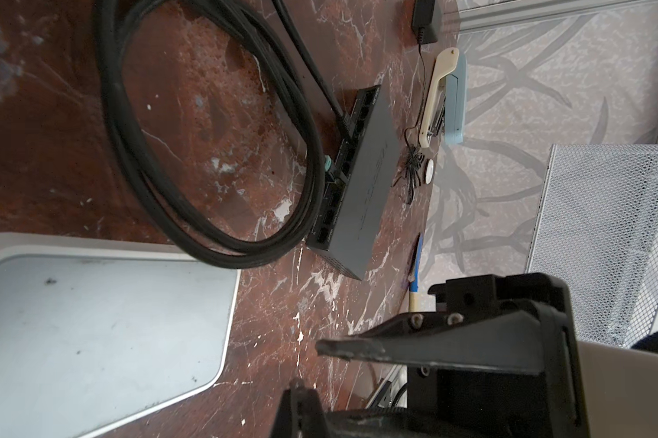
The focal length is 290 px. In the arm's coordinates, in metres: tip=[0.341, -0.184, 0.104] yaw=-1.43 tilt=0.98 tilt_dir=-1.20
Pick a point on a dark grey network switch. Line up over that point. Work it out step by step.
Dark grey network switch: pixel (367, 184)
Where the gripper would land: (166, 334)
Offset right in the image: about 0.216 m
Offset up in the image: about 0.046 m
Image right, in the arm's axes = (cos(yaw), sin(yaw)) = (cos(-1.43), sin(-1.43)) = (0.140, -0.990)
Image up, in the arm's axes = (-sin(yaw), cos(yaw)) = (0.990, 0.140)
Move = offset right * image right + offset up * image up = 0.216 * (0.140, -0.990) + 0.046 * (0.990, 0.140) = (0.076, -0.207) m
Goal = tip + move = (0.341, -0.184) + (0.076, -0.207) = (0.417, -0.391) m
Length of the move = sqrt(0.076^2 + (-0.207)^2) = 0.221 m
Already lined up (within 0.02 m)? 0.221 >= 0.02, so no
